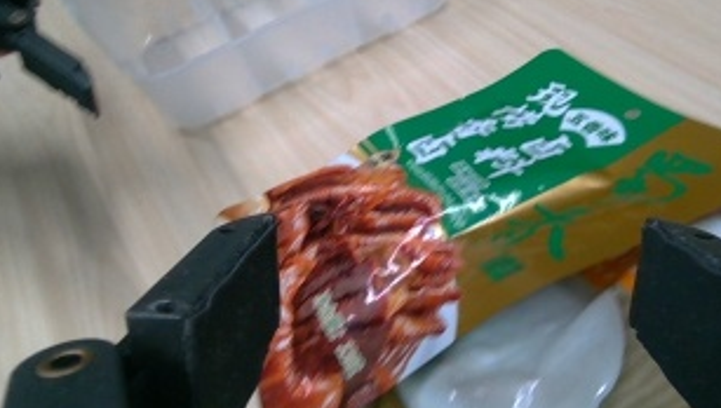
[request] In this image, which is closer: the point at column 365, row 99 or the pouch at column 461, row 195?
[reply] The pouch at column 461, row 195.
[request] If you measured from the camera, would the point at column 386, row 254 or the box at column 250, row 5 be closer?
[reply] The point at column 386, row 254.
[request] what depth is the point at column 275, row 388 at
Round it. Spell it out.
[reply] Nineteen centimetres.
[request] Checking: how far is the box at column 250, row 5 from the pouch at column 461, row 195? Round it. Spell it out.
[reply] Twenty-eight centimetres.
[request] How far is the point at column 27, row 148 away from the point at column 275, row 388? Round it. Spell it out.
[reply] Twenty-eight centimetres.
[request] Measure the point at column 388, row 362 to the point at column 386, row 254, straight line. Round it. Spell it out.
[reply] Five centimetres.
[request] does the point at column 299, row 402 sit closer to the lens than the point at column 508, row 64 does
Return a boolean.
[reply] True
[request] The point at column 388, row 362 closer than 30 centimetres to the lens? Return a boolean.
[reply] True
